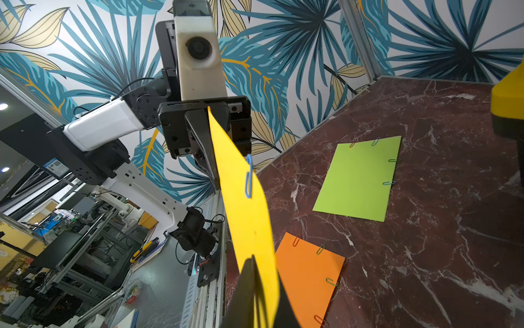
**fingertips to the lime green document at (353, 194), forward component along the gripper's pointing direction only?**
about 26.7 cm

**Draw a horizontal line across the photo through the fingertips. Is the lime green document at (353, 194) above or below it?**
above

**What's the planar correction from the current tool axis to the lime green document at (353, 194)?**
20.7 cm to the right and 15.0 cm down

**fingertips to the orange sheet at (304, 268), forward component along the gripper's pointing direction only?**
about 17.1 cm

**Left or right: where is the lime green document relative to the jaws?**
right

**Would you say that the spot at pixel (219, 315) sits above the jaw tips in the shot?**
no

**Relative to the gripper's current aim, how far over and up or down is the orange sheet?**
9.0 cm to the right and 24.4 cm down

